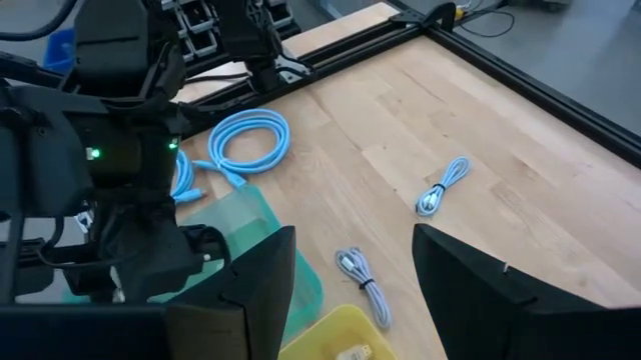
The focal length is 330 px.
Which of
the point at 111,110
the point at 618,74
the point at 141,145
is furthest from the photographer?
the point at 618,74

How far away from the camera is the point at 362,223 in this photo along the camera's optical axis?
17.71 inches

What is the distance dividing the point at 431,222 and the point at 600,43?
2.426 m

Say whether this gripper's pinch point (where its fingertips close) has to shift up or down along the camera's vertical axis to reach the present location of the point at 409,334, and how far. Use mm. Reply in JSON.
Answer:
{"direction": "down", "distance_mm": 152}

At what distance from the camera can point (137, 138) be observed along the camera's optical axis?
0.232 meters

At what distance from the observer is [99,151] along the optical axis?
0.658 ft

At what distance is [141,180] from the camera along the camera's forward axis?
0.810ft

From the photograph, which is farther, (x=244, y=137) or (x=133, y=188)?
(x=244, y=137)

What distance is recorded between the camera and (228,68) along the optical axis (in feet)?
2.342

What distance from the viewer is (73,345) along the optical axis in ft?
0.117

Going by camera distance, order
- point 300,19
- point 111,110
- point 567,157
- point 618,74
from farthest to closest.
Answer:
point 300,19 → point 618,74 → point 567,157 → point 111,110

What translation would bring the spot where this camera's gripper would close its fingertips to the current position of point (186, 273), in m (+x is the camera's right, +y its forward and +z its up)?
(-0.117, 0.145, -0.054)

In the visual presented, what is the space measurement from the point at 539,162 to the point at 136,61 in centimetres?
51.8

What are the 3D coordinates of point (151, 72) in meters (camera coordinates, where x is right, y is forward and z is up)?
(-0.124, 0.236, 0.080)

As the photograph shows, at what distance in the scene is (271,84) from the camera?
0.619 metres

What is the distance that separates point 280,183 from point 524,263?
346 mm

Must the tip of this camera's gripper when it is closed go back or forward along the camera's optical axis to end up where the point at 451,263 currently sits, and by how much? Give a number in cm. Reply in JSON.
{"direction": "back", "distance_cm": 3.0}

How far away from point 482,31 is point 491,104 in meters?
2.085

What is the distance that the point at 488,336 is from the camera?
6.6cm

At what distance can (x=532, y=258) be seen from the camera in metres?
0.391

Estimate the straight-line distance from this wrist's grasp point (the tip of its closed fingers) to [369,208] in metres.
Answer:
0.359

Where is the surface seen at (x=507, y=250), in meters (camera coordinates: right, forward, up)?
(0.232, 0.401, -0.086)

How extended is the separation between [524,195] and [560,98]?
0.207 m

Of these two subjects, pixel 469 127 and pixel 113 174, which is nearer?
pixel 113 174

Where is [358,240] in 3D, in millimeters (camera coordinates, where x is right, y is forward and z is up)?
(49, 435, -79)

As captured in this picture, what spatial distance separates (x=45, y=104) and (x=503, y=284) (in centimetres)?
23.6

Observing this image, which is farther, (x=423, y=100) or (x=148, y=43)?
(x=423, y=100)
